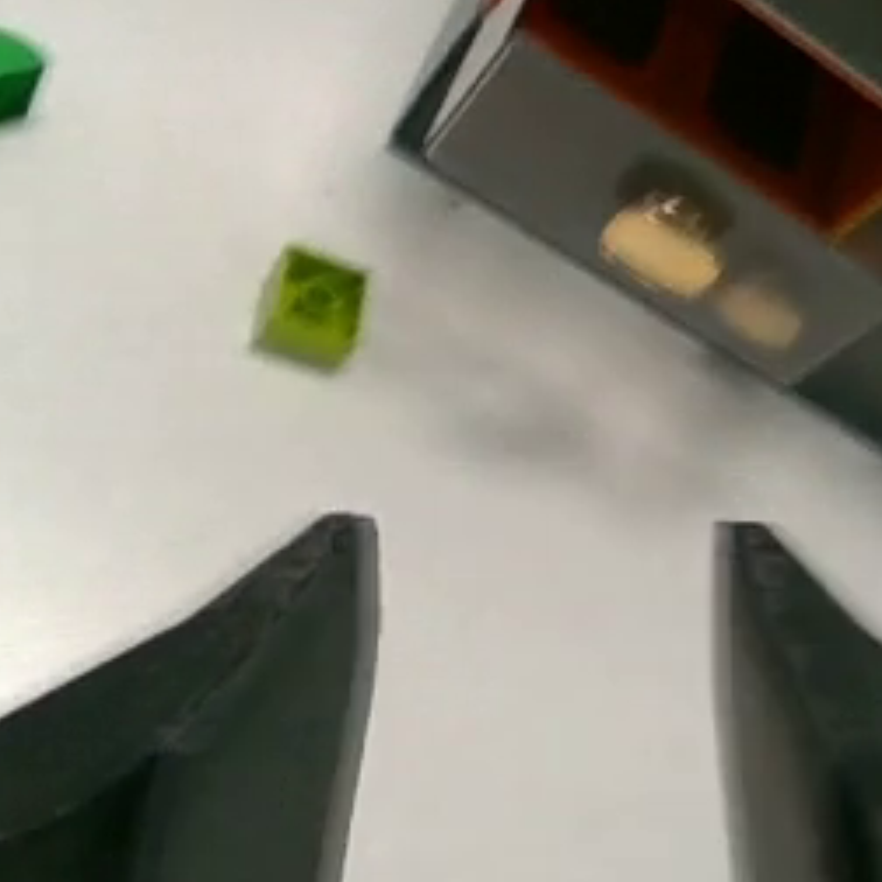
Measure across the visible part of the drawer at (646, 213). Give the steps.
Actual size ≈ 19.2 cm
Edge pixels: (472, 92), (839, 349)
Apparent size = √((839 - 472)² + (349 - 92)²) = 448 px
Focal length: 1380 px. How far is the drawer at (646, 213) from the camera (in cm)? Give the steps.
Depth = focal length · actual size / apparent size = 1380 · 19.2 / 448 = 59.1 cm
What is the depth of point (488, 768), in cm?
46.5
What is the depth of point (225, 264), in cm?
49.9
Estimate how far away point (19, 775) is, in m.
0.078
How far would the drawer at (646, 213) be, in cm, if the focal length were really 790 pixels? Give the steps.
Depth = focal length · actual size / apparent size = 790 · 19.2 / 448 = 33.9 cm
